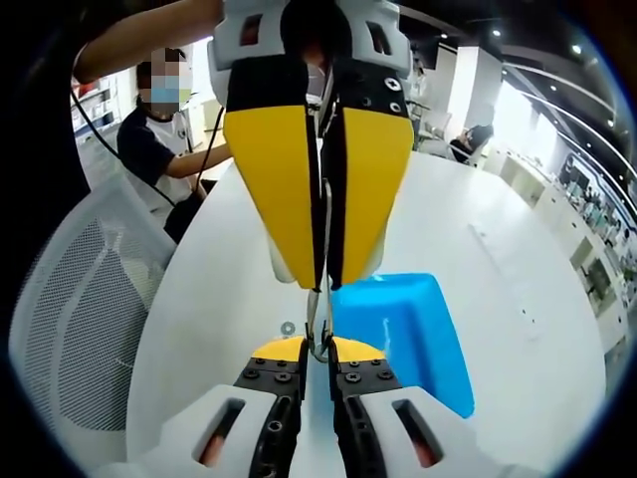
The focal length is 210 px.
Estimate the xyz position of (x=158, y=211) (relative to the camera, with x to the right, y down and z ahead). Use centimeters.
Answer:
(-59.5, -11.7, 60.5)

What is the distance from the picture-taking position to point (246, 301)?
23.3 cm

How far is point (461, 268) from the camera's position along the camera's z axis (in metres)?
0.29

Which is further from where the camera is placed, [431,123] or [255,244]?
[431,123]

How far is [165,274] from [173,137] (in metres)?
0.64

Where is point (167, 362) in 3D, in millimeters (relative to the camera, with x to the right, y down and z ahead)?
(-168, 132, 159)

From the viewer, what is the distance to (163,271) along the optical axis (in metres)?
0.26

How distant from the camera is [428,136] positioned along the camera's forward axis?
2478mm

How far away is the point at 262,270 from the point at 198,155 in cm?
47.3

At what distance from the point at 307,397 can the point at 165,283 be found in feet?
0.76

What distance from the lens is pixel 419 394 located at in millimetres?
52

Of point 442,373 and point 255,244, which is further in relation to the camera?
point 255,244

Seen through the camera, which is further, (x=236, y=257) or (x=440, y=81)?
(x=440, y=81)

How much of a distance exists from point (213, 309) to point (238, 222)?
16.0 cm

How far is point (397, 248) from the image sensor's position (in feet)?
1.04

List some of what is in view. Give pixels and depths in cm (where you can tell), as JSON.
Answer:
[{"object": "thin metal tweezers", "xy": [314, 303]}, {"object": "container", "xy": [408, 319], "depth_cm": 22.7}]

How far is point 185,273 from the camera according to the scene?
0.25 metres

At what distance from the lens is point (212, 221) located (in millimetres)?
329
